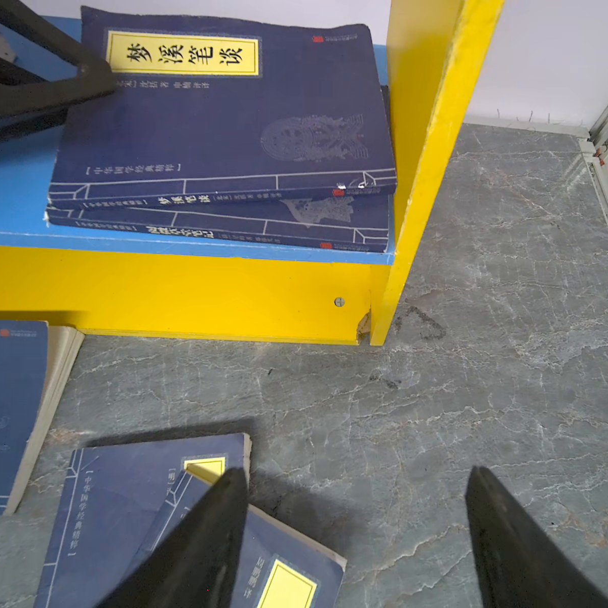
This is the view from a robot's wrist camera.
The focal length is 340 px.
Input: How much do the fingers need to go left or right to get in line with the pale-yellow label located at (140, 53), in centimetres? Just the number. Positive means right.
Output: -13.5
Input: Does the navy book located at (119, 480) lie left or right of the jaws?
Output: left
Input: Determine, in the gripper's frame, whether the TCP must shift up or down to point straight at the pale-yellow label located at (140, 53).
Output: up
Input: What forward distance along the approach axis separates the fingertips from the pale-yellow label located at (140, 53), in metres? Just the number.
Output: 0.188
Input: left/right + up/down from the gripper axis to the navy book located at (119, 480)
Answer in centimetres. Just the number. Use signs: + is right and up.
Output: [-17.5, -13.9]
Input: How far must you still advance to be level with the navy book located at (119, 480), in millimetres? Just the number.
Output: 105
